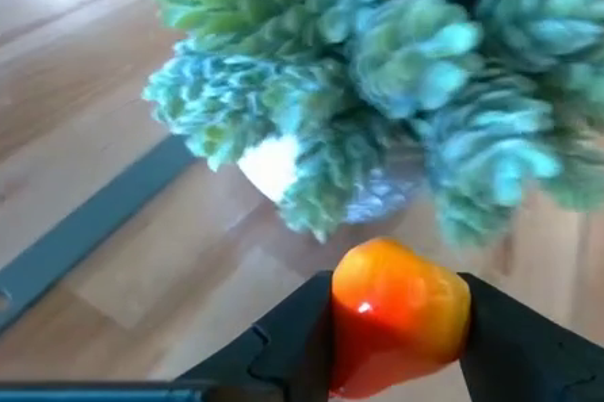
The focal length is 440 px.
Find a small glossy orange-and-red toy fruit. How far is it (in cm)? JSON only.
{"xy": [400, 299], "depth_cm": 8.4}
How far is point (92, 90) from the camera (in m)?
0.180
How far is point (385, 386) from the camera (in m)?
0.097
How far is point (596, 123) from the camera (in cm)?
9.5
